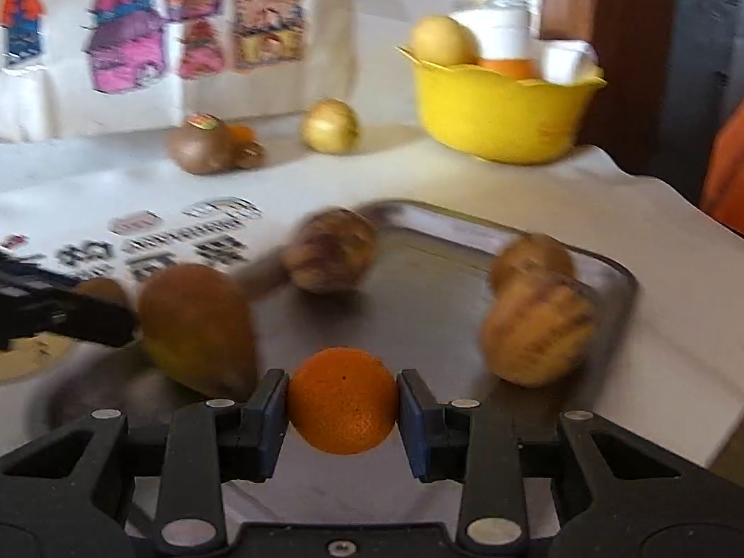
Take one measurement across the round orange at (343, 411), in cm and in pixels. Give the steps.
Actual span: about 2.8 cm
Endpoints: (343, 346), (343, 455)
Span in the image = 455 - 346 = 109 px
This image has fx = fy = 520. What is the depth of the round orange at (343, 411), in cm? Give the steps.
Distance from the camera = focal length * actual span / span in the image = 520 * 2.8 / 109 = 13.4 cm
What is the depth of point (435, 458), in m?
0.096
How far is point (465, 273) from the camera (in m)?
0.321
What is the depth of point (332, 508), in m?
0.176
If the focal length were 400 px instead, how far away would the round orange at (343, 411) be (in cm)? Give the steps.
Distance from the camera = focal length * actual span / span in the image = 400 * 2.8 / 109 = 10.3 cm
